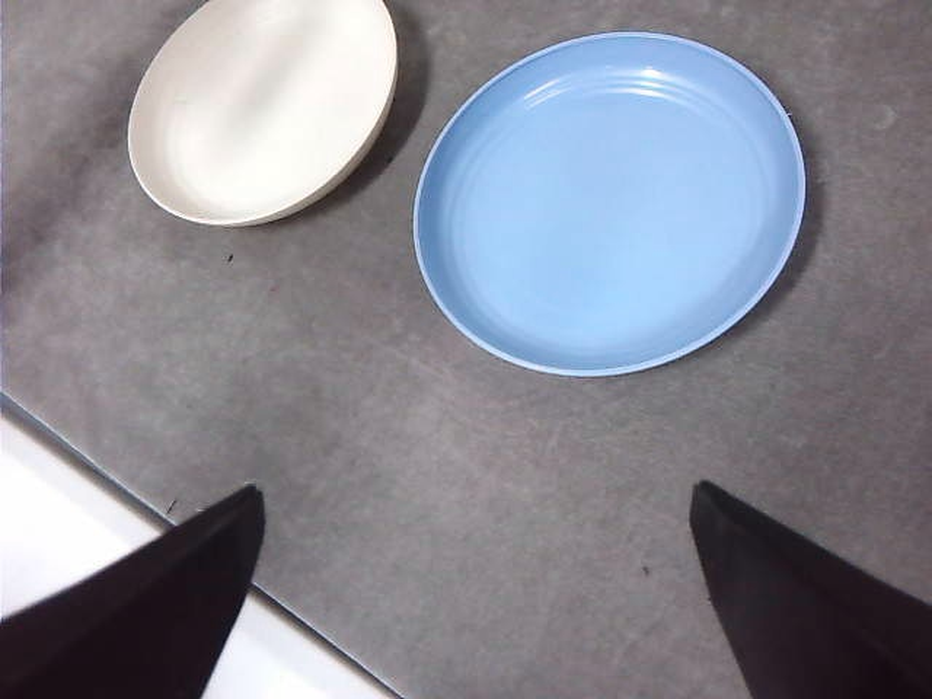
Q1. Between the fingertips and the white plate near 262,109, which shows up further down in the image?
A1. the fingertips

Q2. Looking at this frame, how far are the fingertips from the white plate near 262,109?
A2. about 16 inches

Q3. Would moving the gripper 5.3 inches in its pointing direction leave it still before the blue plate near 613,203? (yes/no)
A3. yes

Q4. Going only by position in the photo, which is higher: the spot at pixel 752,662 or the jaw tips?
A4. the jaw tips

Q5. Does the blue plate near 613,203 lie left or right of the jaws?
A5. right

